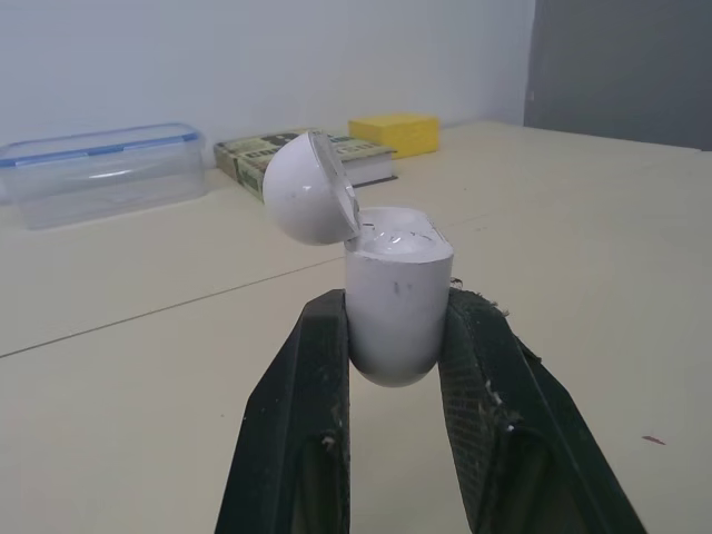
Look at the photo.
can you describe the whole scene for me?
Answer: a dark two-fingered gripper is holding a small, rounded white case with its lid flipped open. behind it on a pale surface are a clear plastic container with blue edging, a thick book and a yellow block. there's a plain light wall at the back and a grey panel or wall on the right.
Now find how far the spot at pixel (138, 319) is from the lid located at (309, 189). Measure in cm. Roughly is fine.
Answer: roughly 24 centimeters
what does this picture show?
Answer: a gripper holding a small open white case above a pale tabletop with a few objects at the back.
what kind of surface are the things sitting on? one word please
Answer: table
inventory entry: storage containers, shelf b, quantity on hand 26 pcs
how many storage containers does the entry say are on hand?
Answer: the entry says there are 26 pcs on hand.
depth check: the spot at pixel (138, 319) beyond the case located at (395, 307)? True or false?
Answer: true
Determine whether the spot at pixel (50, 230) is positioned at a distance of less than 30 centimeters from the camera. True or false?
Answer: false
